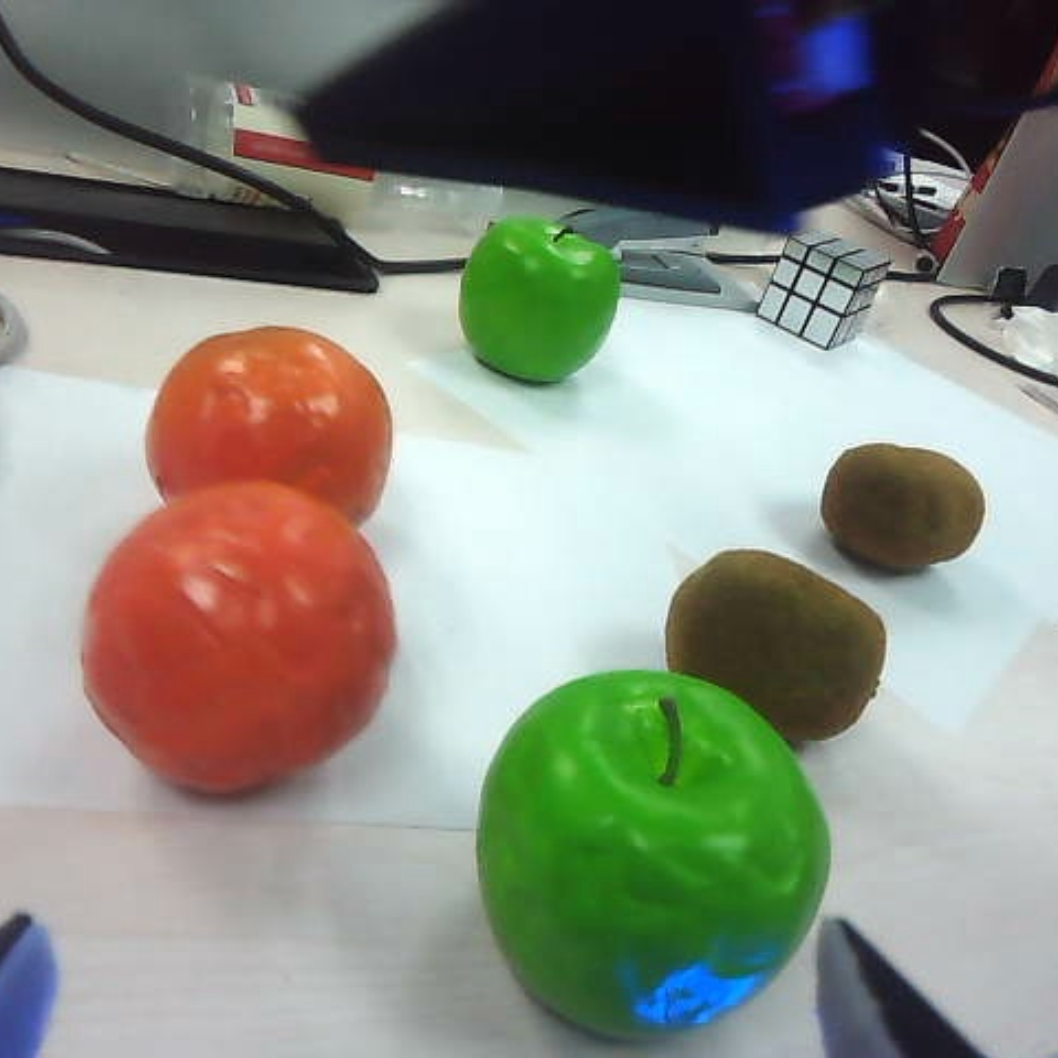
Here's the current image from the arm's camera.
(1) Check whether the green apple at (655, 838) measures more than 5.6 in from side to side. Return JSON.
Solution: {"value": false}
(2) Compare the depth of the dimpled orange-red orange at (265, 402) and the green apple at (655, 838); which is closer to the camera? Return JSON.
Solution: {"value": "green apple"}
